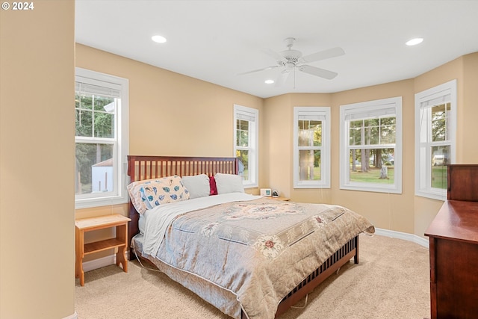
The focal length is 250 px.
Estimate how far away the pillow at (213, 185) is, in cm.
404.7
